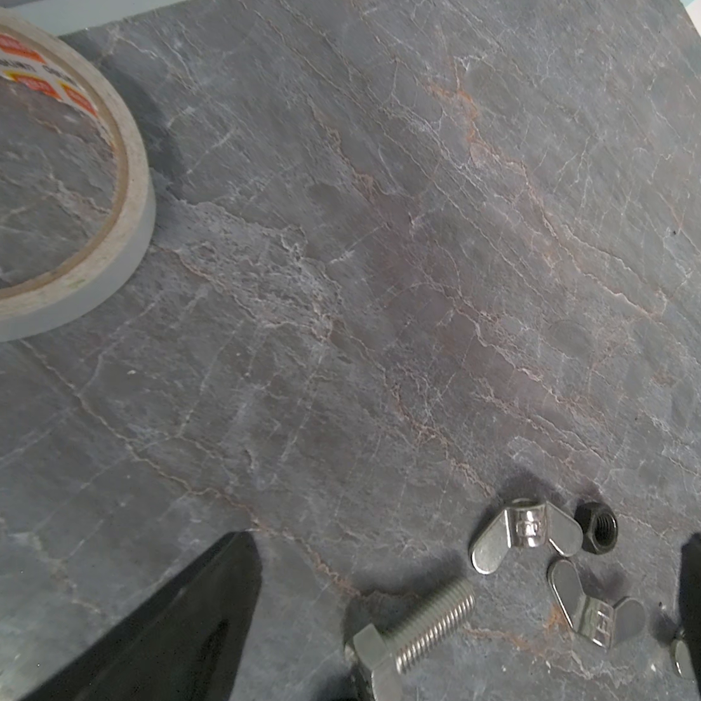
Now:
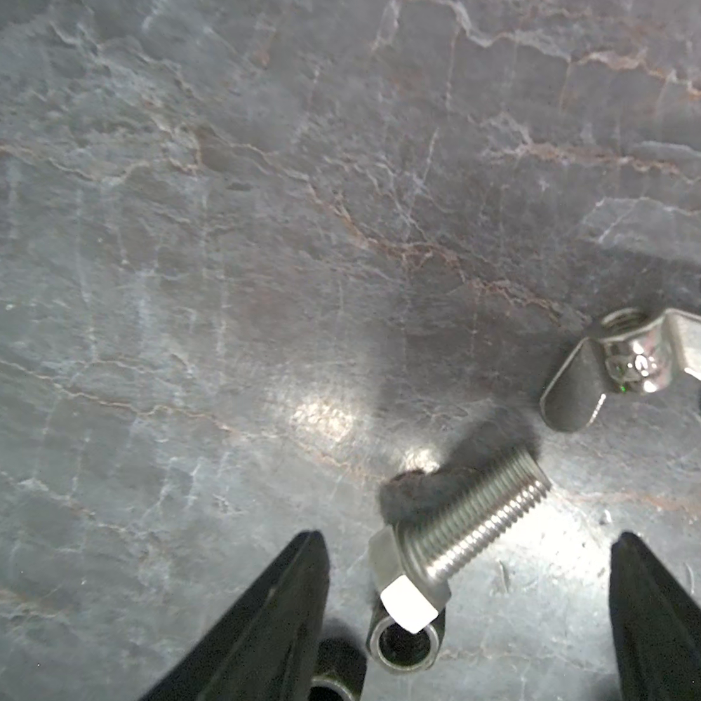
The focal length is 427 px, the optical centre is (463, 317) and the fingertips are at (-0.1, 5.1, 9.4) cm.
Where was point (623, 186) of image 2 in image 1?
[526, 433]
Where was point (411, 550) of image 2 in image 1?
[386, 646]
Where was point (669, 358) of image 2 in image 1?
[543, 528]
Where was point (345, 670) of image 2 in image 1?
out of view
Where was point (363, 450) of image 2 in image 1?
[352, 564]
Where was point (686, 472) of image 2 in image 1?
[534, 620]
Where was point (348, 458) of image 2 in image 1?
[339, 569]
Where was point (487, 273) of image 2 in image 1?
[459, 457]
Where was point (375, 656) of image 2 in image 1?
out of view
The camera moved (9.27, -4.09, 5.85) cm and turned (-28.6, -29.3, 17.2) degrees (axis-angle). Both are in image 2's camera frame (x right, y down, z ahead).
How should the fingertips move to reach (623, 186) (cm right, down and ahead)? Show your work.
Same point in image 1: (526, 433)
Lens distortion: small
With the camera's turn undone = (526, 433) rotated by (28.6, 29.3, -17.2) degrees = (802, 143)
Parallax in x = 802 - 623 = 179 px
Pixels from centre = 802 - 463 = 339 px
Depth = (focal length * move right - pixels from centre * move ahead) / parallax = (427 * 9.27 - 339 * 5.85) / 179 = (3958.29 - 1983.15) / 179 = 1975.14 / 179 = 11.0 cm
Right of the camera ≈ 4.2 cm
Down from the camera ≈ -3.2 cm
Offset = (right, down, depth) - fingertips = (4.2, -3.2, 11.0) - (-0.1, 5.1, 9.4) = (4.3, -8.3, 1.6) cm
If I closed now, would that point be between the fingertips? no
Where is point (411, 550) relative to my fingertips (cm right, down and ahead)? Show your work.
Same point in image 1: (386, 646)
Lens distortion: small
With the camera's turn undone = (386, 646) rotated by (28.6, 29.3, -17.2) degrees = (665, 373)
Parallax in x = 665 - 411 = 254 px
Pixels from centre = 665 - 463 = 202 px
Depth = (focal length * move right - pixels from centre * move ahead) / parallax = (427 * 9.27 - 202 * 5.85) / 254 = (3958.29 - 1181.7) / 254 = 2776.59 / 254 = 10.9 cm
Right of the camera ≈ -1.3 cm
Down from the camera ≈ 5.6 cm
Offset = (right, down, depth) - fingertips = (-1.3, 5.6, 10.9) - (-0.1, 5.1, 9.4) = (-1.2, 0.5, 1.5) cm
If I closed now, would that point be between the fingertips? maybe
